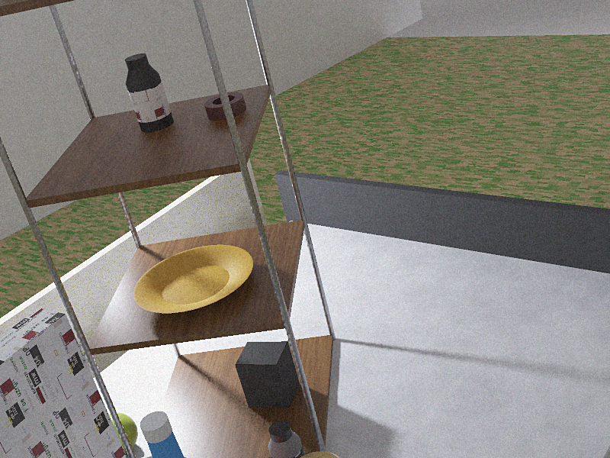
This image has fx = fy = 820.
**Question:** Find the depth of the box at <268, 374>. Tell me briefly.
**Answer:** It's roughly 1.25 meters from the lens.

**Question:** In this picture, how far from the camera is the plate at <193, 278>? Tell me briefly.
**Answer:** That's 1.22 meters.

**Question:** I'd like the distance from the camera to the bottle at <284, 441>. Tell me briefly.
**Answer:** Estimated at 1.11 meters.

